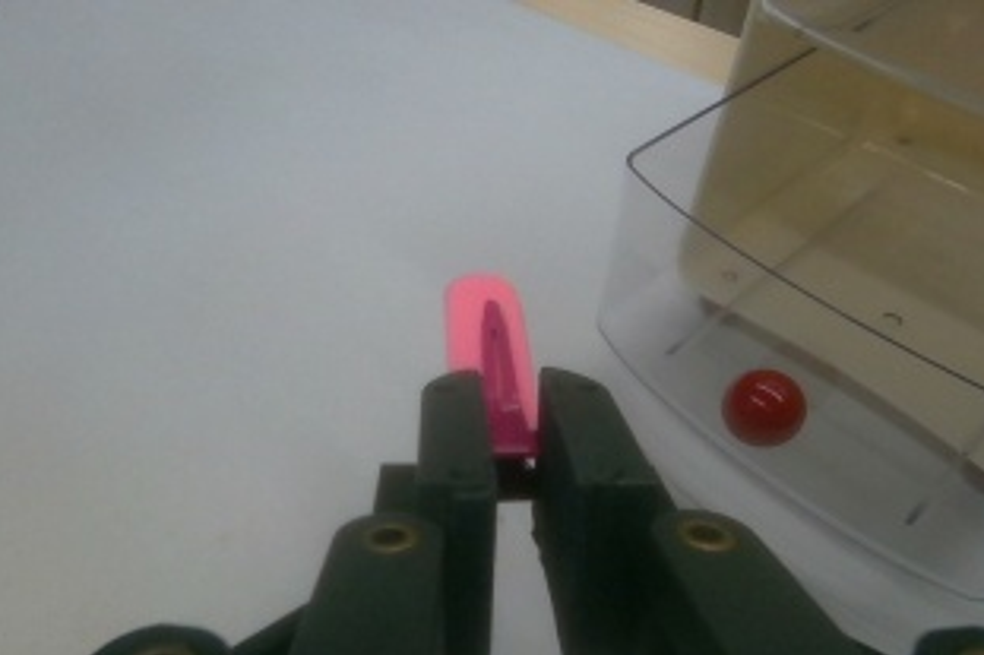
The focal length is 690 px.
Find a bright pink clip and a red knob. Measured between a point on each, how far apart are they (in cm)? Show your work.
Bright pink clip: at (488, 336), depth ≈ 12.9 cm
Red knob: at (764, 409), depth ≈ 14.7 cm
Gap across the image ≈ 6.2 cm
Depth gap = 14.7 - 12.9 = 1.8 cm
Straight-line distance = sqrt(gap across the image^2 + depth gap^2) = sqrt(6.2^2 + 1.8^2) = 6.5 cm
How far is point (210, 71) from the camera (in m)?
0.365
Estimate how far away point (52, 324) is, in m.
0.252
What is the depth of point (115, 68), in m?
0.370
